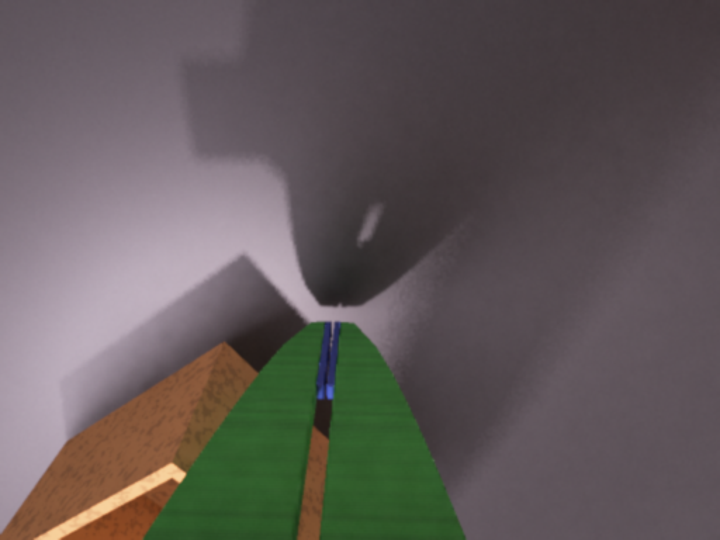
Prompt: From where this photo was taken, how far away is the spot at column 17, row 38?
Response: Somewhere near 117 mm.

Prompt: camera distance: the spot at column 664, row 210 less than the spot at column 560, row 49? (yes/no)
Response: No

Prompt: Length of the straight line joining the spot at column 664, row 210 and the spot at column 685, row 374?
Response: Close to 72 mm.

